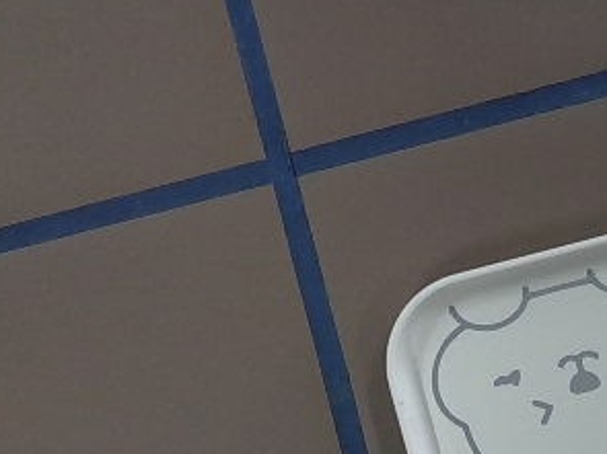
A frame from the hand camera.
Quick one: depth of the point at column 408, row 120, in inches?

14.6 inches.

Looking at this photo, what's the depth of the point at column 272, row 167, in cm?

38.0 centimetres.

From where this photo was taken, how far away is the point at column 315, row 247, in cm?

37.6 centimetres.

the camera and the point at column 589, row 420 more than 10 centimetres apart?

Yes.

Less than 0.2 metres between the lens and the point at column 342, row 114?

No.

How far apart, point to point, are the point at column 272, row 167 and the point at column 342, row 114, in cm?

3.4 centimetres.

